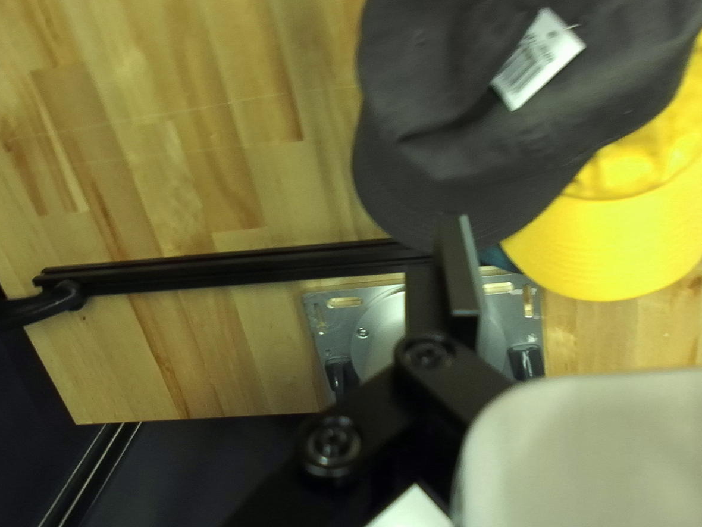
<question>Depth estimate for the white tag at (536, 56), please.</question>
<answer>0.282 metres.</answer>
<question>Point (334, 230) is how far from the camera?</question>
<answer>It's about 0.481 metres away.</answer>
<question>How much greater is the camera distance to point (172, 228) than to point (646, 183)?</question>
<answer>Around 0.169 metres deeper.</answer>
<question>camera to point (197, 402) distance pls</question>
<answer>Point (197, 402) sits about 0.598 metres away.</answer>
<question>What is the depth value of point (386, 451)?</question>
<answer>About 0.097 metres.</answer>
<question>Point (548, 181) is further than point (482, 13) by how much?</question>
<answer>Estimated 0.073 metres.</answer>
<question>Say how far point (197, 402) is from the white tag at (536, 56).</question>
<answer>I get 0.450 metres.</answer>
